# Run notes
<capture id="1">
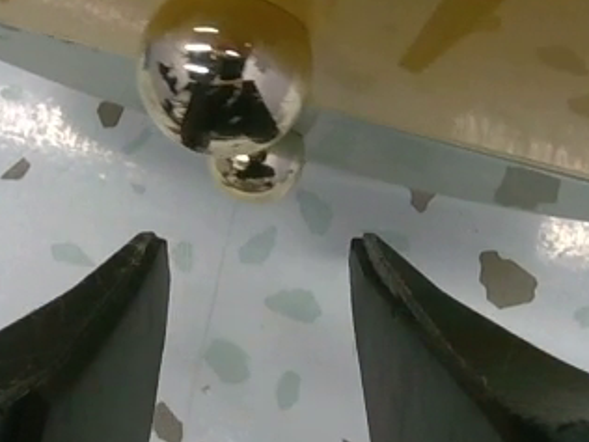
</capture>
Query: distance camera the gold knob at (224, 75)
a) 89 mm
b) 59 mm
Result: a
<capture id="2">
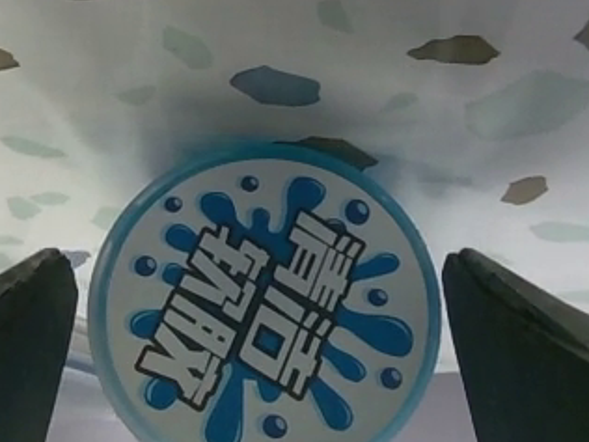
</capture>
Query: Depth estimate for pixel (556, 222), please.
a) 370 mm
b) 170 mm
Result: b
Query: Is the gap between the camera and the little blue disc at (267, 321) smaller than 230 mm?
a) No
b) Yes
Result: b
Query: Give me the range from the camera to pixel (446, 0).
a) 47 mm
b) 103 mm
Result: b
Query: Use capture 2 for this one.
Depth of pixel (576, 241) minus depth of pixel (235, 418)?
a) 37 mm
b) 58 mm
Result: b
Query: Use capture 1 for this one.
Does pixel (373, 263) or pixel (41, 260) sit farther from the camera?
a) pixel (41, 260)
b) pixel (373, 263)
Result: a
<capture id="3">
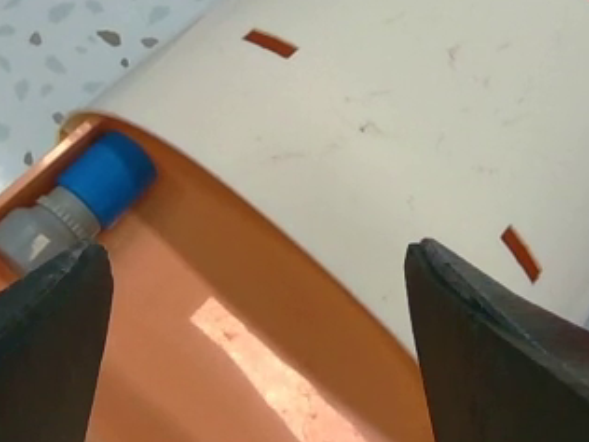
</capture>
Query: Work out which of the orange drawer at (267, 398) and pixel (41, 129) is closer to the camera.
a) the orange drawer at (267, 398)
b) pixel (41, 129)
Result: a
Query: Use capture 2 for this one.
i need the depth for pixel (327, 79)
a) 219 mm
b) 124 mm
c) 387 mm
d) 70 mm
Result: b
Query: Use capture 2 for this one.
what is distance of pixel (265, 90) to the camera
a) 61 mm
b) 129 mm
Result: b
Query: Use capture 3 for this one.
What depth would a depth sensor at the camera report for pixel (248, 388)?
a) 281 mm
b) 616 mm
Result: a
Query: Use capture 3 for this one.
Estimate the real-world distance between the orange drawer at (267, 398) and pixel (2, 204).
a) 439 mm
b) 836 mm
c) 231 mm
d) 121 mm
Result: d
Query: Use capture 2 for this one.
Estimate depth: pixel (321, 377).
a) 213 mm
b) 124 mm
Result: b
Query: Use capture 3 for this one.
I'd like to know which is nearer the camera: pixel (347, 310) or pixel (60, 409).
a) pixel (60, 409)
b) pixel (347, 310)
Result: a
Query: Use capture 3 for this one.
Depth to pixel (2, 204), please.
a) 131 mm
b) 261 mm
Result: b
